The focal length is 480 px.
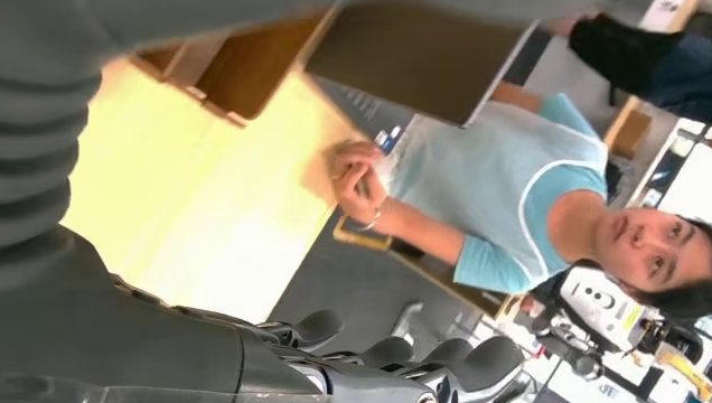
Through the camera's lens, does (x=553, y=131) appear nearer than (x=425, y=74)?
No

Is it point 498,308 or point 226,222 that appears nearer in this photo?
point 226,222

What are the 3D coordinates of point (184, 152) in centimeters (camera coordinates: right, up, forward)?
(-15.9, 4.5, 46.4)

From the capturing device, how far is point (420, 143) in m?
1.066

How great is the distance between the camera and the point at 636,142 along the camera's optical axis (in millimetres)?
2695

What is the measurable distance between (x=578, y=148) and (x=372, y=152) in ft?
1.614

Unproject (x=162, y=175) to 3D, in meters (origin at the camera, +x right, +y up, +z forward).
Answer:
(-0.176, 0.024, 0.457)

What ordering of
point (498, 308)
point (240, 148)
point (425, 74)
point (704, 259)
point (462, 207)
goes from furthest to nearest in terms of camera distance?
1. point (498, 308)
2. point (462, 207)
3. point (704, 259)
4. point (240, 148)
5. point (425, 74)

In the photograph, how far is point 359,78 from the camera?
0.438 meters

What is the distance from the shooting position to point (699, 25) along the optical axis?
107.98 inches

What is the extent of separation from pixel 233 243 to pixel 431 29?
329 millimetres

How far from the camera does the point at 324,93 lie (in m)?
0.569

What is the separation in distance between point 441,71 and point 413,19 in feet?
0.266

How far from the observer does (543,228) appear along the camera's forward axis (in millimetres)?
905

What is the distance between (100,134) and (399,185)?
77.1 cm

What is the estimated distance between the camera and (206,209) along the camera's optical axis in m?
0.517

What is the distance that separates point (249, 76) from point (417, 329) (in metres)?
3.542

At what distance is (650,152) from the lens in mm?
2709

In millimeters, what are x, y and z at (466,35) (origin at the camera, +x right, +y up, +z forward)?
(87, 130, 378)

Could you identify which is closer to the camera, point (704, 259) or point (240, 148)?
point (240, 148)

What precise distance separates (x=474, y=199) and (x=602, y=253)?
10.24 inches

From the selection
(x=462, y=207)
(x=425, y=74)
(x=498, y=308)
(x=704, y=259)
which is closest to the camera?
(x=425, y=74)

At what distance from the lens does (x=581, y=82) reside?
9.483ft
